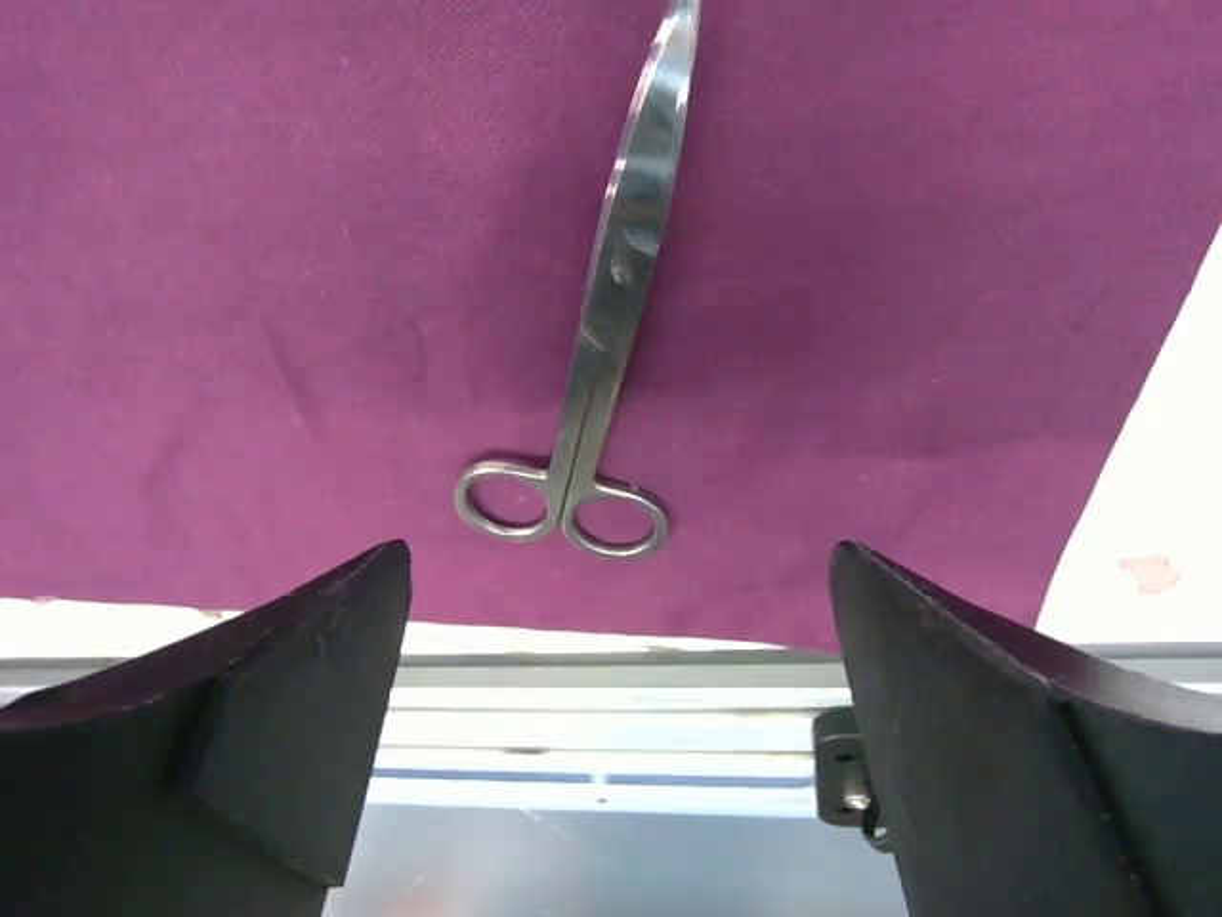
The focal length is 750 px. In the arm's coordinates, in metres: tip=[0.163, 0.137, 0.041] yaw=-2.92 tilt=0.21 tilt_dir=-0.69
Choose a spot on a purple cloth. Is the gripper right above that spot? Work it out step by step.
Purple cloth: pixel (298, 224)
Where the gripper would land: (639, 453)
Error right in the picture ≈ -0.066 m
Error up in the picture ≈ 0.053 m
Picture right, in the arm's axes = (cos(yaw), sin(yaw)) = (cos(-2.92), sin(-2.92)) = (-0.976, -0.220)
Picture up, in the arm's axes = (-sin(yaw), cos(yaw)) = (0.220, -0.976)
Move = error right × picture right + error up × picture up = -0.066 × (-0.976, -0.220) + 0.053 × (0.220, -0.976) = (0.076, -0.037) m
Goal = tip + move = (0.163, 0.137) + (0.076, -0.037) = (0.239, 0.100) m
Distance to move = √(0.076² + (-0.037)²) = 0.085 m
Lined up (within 0.02 m)? 0.085 ≥ 0.02, so no
